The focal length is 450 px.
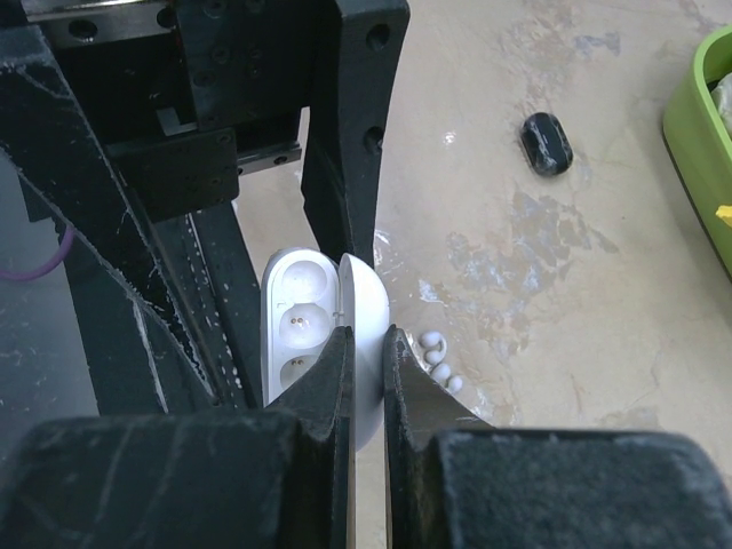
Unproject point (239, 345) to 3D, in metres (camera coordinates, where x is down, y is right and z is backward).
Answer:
(0.055, -0.116, -0.386)

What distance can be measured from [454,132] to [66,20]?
1.292 feet

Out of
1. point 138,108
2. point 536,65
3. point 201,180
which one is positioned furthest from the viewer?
point 536,65

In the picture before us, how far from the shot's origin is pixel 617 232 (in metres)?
0.446

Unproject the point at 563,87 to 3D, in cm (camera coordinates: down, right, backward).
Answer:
(-21.0, 20.3, -48.2)

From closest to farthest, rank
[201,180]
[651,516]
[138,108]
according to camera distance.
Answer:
[651,516] → [138,108] → [201,180]

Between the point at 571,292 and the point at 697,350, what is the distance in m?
0.133

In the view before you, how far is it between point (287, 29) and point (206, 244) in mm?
308

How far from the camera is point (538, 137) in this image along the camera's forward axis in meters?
0.438

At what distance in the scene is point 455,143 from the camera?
1.485ft

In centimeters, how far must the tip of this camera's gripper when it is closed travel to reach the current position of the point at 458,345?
26.8

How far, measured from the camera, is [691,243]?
1.478ft

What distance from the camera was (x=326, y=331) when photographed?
151 millimetres

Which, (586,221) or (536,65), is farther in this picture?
(536,65)

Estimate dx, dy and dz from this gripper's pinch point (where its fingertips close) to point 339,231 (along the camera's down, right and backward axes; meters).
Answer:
(-0.036, -0.012, -0.014)

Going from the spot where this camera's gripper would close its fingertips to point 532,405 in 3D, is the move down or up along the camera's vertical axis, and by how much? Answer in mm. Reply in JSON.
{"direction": "down", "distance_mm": 92}

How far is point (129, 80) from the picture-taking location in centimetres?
12.6

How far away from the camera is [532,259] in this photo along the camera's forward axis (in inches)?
16.94

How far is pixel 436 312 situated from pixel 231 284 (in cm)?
18.5

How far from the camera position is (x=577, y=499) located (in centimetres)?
3.0

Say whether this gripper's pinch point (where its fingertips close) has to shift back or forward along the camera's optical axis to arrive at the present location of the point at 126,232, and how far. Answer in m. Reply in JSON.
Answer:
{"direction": "back", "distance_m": 0.025}

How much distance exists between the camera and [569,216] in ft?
1.459

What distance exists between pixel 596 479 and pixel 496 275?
1.329 feet

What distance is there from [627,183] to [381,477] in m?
0.377

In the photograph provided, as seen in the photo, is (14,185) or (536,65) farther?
(536,65)

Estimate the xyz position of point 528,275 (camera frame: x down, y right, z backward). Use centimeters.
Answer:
(-0.6, 14.6, -42.6)

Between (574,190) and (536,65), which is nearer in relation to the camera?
(574,190)
